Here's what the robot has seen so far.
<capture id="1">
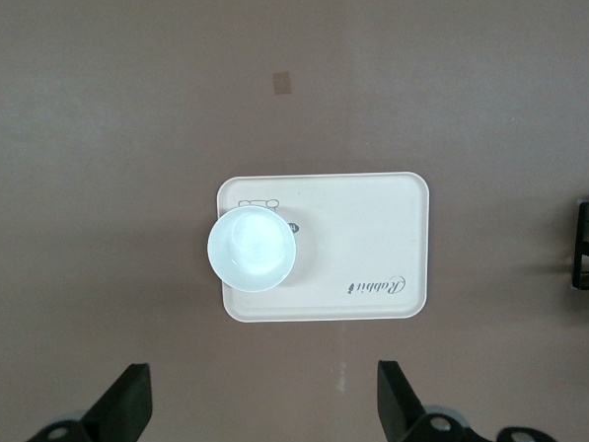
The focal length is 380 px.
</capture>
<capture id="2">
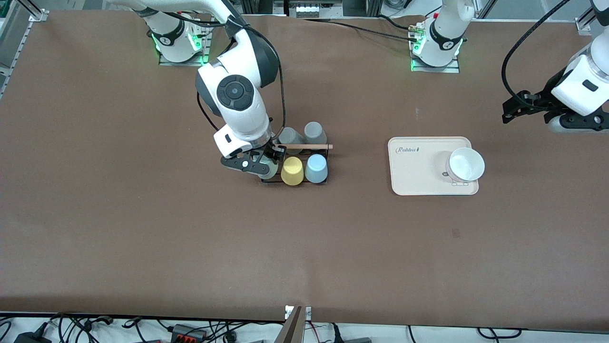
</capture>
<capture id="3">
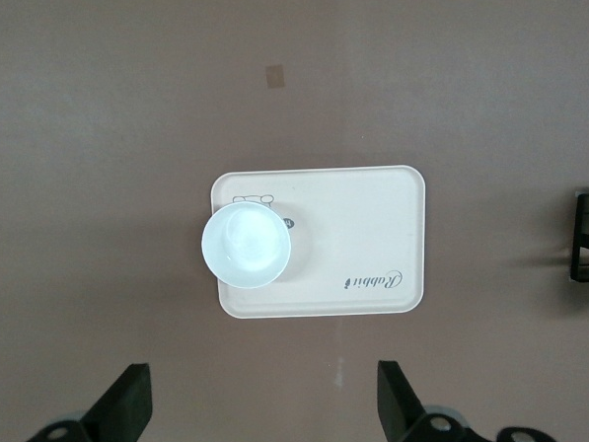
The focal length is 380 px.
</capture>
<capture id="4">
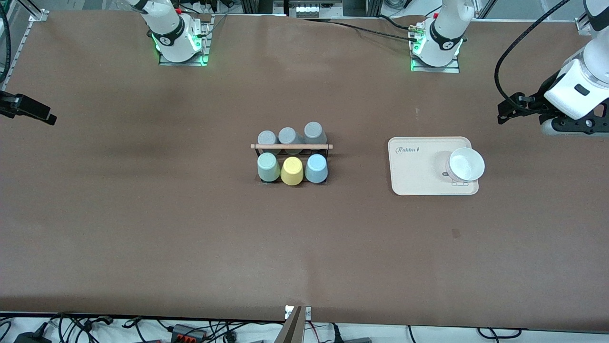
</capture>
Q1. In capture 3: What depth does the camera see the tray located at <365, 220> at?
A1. roughly 560 mm

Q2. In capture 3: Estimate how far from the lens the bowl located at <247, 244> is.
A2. roughly 552 mm

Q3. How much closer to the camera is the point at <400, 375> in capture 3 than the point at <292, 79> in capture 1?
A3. 404 mm

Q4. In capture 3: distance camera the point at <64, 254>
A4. roughly 572 mm

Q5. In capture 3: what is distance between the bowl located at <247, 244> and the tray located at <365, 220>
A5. roughly 176 mm

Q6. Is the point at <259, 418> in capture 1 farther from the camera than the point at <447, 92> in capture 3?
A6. yes

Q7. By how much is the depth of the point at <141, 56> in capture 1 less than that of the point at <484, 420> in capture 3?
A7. 80 mm

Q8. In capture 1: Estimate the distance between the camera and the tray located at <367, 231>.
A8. roughly 567 mm

